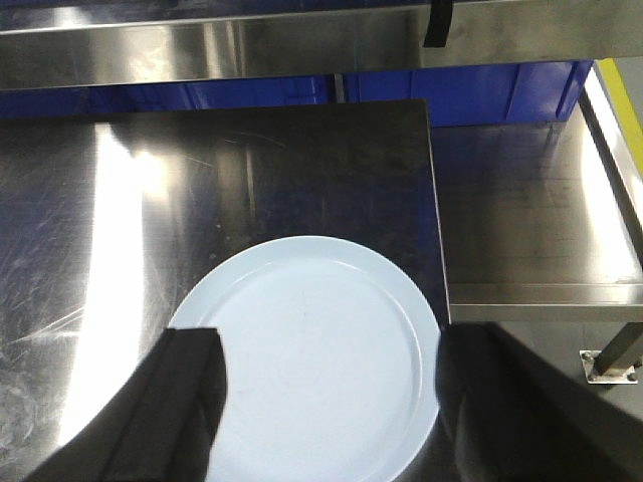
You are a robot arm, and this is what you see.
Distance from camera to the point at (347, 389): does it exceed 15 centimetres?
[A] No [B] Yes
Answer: [B]
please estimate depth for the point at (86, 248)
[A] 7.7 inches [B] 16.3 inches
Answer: [B]
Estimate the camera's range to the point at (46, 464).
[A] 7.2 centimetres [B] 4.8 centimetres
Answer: [A]
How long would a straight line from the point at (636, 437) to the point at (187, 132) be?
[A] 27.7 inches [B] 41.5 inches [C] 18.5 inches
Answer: [C]
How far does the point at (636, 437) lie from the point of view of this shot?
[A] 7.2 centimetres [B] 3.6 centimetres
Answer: [A]
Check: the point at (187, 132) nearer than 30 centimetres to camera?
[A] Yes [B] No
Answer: [B]
